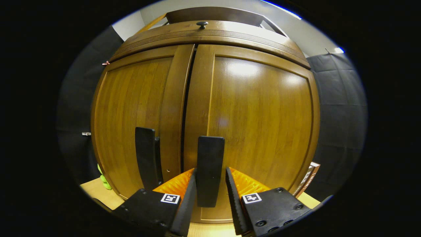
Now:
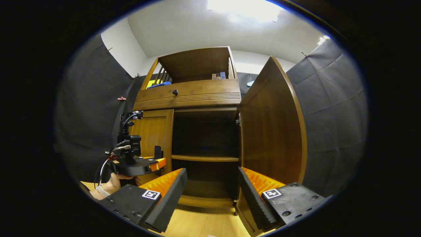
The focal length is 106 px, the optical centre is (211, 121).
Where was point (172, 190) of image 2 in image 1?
on the gripper
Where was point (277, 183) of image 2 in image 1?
on the gripper
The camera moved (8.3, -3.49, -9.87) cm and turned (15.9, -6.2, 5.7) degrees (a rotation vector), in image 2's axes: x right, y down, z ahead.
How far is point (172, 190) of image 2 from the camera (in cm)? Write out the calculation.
In image 1: it moves with the camera, so can't triangulate
Depth by eye ≈ 7.8 cm
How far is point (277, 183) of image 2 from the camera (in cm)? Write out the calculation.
In image 1: it moves with the camera, so can't triangulate
Depth by eye ≈ 7.3 cm
